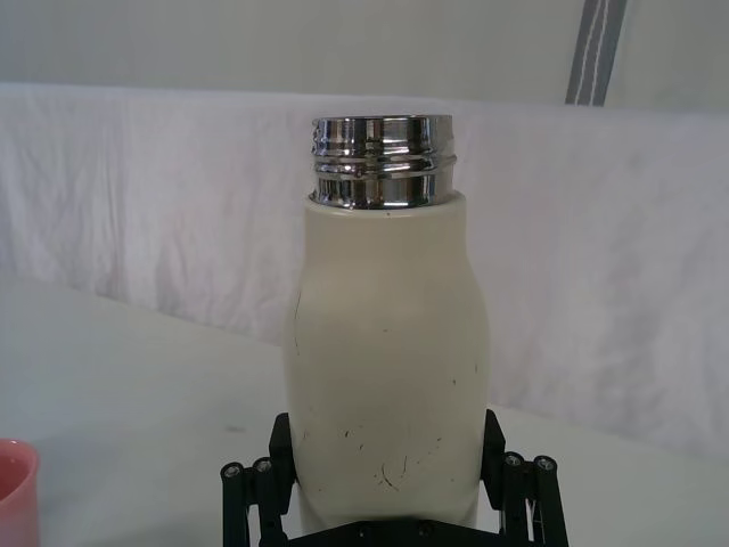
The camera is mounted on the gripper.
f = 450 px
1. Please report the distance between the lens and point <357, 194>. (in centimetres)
11.6 cm.
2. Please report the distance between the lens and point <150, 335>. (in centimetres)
59.2 cm.
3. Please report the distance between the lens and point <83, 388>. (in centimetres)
46.1 cm.
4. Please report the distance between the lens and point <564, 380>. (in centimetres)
50.6 cm.
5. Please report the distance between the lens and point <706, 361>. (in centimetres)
44.6 cm.
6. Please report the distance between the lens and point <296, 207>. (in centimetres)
58.0 cm.
